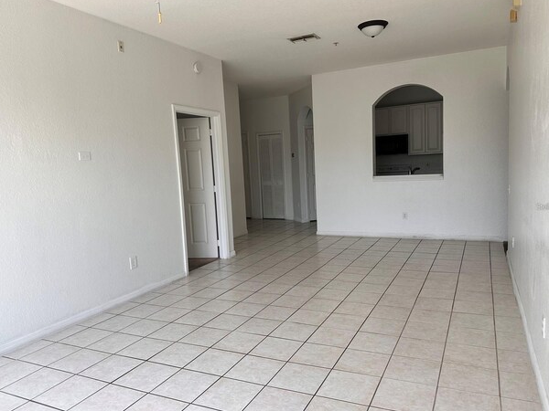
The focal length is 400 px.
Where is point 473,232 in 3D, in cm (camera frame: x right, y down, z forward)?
(294, 40, 586)

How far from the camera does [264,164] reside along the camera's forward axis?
9.05 metres

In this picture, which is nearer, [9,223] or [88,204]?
[9,223]

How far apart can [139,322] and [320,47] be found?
12.6 ft

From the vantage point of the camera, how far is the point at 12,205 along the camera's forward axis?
2997 mm

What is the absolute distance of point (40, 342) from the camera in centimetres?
311

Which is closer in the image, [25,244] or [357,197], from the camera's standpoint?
[25,244]

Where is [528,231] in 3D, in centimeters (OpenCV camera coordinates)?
(174, 18, 271)

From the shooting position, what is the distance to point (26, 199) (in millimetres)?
3098

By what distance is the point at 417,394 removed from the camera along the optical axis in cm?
215

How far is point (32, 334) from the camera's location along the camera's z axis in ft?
10.3

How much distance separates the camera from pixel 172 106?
15.0 ft

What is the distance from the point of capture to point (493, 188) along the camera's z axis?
569cm

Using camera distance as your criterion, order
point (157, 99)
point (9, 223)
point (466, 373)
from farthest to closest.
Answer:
point (157, 99)
point (9, 223)
point (466, 373)

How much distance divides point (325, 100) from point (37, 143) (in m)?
4.56

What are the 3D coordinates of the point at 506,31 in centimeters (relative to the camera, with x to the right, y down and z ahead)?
(275, -207, 471)

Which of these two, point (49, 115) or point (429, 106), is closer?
point (49, 115)

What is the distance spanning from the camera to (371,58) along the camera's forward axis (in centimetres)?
576

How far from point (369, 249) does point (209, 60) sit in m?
3.38

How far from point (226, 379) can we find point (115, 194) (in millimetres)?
2242

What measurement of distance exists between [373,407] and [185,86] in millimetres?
4013

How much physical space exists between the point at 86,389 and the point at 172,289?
6.45ft

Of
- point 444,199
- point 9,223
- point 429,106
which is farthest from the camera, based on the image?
point 429,106
